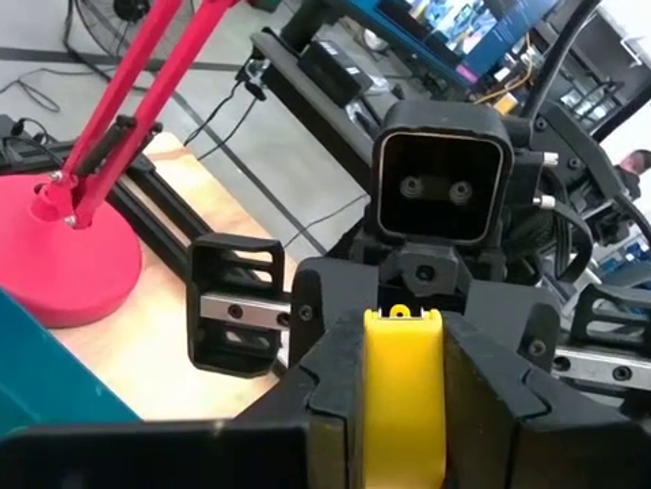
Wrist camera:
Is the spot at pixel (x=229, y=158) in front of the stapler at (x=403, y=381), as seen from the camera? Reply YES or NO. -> NO
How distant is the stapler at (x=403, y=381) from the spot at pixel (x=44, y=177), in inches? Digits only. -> 15.6
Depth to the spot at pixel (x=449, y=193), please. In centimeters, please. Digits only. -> 16.3
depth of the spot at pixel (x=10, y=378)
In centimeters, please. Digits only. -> 30.9
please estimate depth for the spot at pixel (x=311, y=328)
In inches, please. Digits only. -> 5.8
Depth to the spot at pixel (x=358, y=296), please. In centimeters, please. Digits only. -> 14.3
